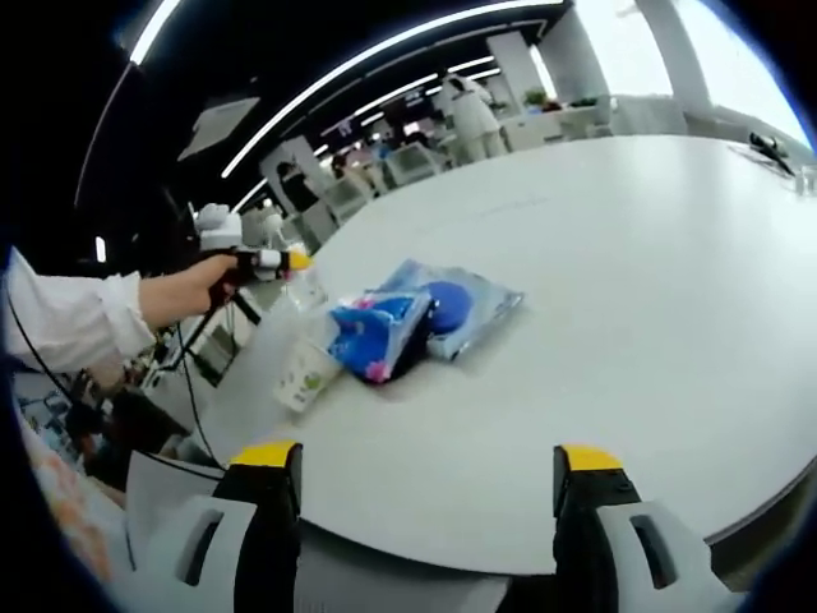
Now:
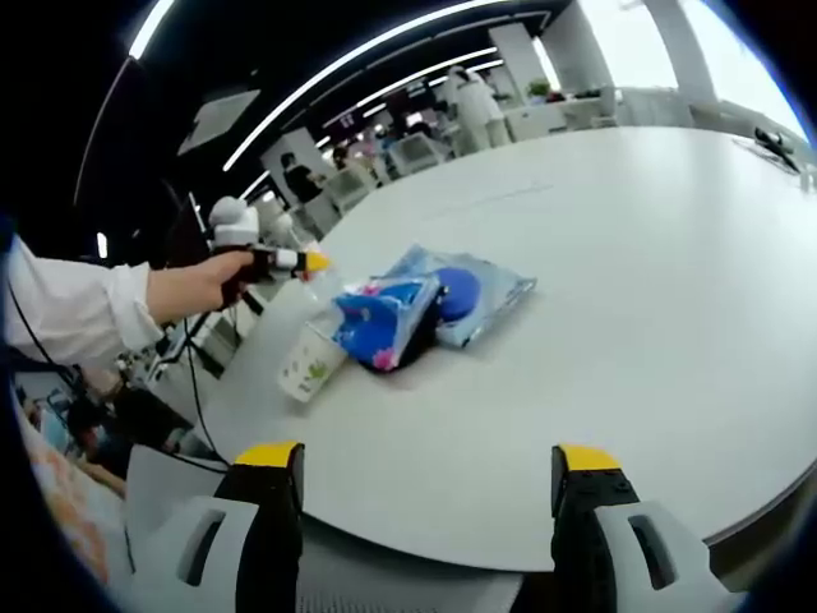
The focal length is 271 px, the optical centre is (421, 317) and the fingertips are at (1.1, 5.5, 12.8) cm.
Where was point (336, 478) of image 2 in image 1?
[332, 485]
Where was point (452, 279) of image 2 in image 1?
[443, 293]
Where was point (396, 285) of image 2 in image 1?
[389, 299]
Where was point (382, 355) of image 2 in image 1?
[375, 367]
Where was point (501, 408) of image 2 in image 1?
[490, 418]
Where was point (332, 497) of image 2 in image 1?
[329, 503]
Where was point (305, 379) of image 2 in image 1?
[301, 389]
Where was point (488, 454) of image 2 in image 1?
[479, 462]
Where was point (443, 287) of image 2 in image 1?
[434, 301]
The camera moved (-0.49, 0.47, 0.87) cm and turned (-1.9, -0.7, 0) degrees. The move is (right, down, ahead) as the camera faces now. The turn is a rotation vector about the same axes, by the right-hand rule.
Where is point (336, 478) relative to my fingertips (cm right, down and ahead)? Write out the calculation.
Match in image 1: (332, 485)
Lens distortion: too large to triangulate
Depth by eye ≈ 21.2 cm
Right of the camera ≈ -8.0 cm
Down from the camera ≈ 15.0 cm
From the fingertips = (right, down, depth) - fingertips = (-8.0, 15.0, 21.2) - (1.1, 5.5, 12.8) = (-9.1, 9.5, 8.4) cm
Would the fingertips close on that exact spot? no
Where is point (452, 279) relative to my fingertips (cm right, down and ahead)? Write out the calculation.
Match in image 1: (443, 293)
Lens distortion: small
With the camera's turn undone = (443, 293) rotated by (1.9, 0.7, 0) degrees = (446, 284)
Disparity in x = 446 - 452 = -6 px, too small to triangulate
Depth by eye ≈ 33.6 cm
Right of the camera ≈ 3.9 cm
Down from the camera ≈ -4.9 cm
From the fingertips = (right, down, depth) - fingertips = (3.9, -4.9, 33.6) - (1.1, 5.5, 12.8) = (2.8, -10.4, 20.8) cm
Would the fingertips close on that exact spot? no
